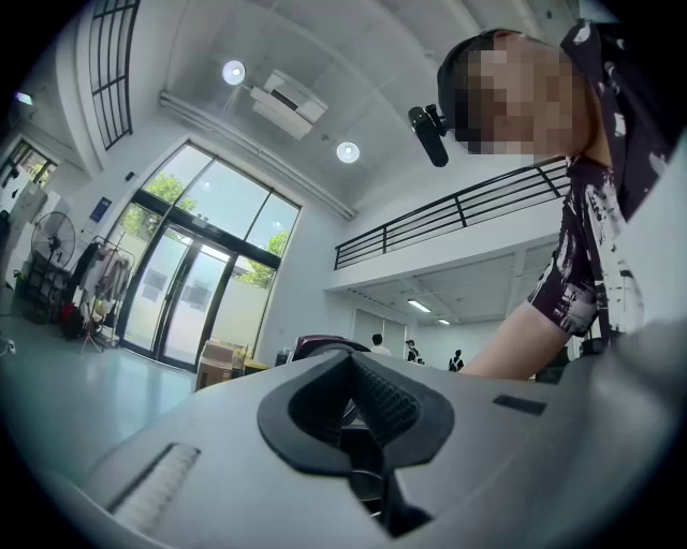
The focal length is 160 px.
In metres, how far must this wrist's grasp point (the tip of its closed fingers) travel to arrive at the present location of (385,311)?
5.63

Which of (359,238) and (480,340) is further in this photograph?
(480,340)

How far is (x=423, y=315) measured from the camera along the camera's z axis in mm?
5621

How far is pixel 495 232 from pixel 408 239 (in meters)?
1.49

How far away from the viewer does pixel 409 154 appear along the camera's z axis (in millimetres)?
3529

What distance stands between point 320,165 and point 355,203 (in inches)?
61.40

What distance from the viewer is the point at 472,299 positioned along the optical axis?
3517 millimetres

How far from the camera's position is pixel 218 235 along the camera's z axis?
2.69 metres

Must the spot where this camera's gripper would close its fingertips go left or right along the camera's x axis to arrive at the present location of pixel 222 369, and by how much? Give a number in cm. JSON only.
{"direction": "left", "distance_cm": 170.1}

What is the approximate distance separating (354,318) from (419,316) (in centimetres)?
299.7

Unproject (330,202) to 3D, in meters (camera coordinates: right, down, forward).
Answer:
(-0.421, -1.951, 4.309)

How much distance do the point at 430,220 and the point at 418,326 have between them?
519.3 cm

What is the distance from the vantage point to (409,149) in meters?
3.37

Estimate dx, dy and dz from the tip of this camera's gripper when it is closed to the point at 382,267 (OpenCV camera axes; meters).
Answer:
(0.663, -0.133, 2.758)

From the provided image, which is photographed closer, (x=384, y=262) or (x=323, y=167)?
(x=384, y=262)

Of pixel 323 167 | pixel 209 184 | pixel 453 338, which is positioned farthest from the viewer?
pixel 453 338

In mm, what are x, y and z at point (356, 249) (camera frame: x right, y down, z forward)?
(287, -559, 3955)

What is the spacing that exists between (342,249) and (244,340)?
3147 mm

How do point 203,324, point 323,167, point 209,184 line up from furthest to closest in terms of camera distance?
1. point 323,167
2. point 209,184
3. point 203,324

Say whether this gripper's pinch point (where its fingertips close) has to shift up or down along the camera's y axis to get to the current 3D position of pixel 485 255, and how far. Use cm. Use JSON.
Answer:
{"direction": "up", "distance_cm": 26.7}

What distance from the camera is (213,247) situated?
2615 mm

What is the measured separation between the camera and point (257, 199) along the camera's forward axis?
3.44 m

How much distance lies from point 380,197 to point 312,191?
178.0cm

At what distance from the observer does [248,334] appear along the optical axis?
2788 mm

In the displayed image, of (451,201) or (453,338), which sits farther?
(453,338)

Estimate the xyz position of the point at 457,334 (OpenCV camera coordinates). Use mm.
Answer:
(4271, 2365, 5237)

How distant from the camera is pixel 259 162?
128.31 inches
